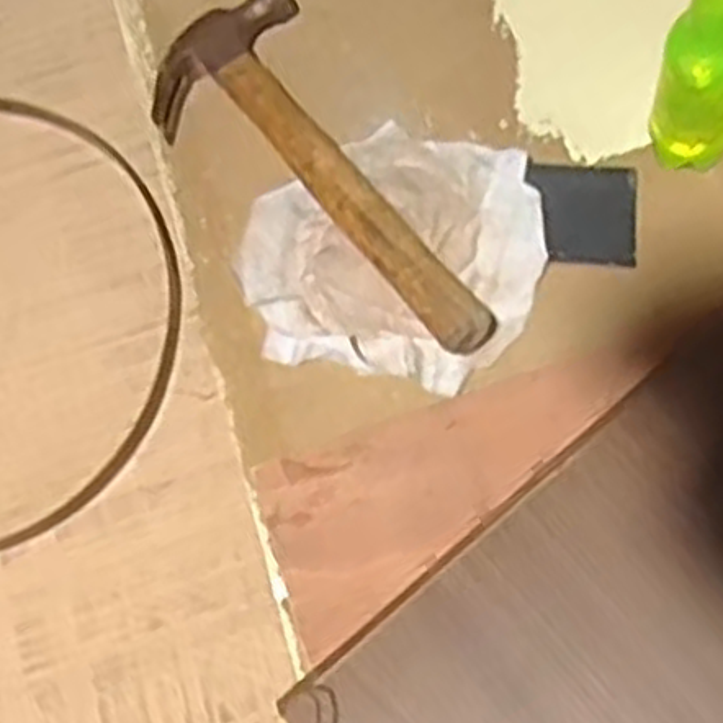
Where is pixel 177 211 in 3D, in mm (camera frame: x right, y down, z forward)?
(-124, -101, 761)

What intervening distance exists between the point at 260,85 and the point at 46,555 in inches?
13.41

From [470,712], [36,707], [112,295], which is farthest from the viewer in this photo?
[112,295]

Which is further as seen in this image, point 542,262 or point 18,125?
point 18,125

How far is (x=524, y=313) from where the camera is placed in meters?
0.698

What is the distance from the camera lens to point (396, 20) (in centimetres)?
79.7

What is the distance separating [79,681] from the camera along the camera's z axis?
2.184ft

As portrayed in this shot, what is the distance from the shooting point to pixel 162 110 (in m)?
0.781

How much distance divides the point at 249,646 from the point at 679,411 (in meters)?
0.297

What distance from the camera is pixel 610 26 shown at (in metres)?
0.768

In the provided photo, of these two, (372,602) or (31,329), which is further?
(31,329)

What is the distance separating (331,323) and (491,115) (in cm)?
19.0

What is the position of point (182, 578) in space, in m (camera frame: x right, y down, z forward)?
(-0.110, 0.135, 0.679)

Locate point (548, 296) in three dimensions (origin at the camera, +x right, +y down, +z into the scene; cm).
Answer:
(12.5, -4.3, 70.7)

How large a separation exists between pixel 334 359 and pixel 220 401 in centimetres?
8.0

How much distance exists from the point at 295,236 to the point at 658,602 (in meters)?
0.339

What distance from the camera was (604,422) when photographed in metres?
0.625

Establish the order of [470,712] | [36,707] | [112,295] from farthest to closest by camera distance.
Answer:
[112,295] → [36,707] → [470,712]

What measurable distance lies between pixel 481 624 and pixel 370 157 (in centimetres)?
32.4

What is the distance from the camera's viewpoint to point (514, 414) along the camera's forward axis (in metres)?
0.668

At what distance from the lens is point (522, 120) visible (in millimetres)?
752

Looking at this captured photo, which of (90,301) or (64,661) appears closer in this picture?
(64,661)

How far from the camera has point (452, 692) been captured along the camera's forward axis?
0.585 metres
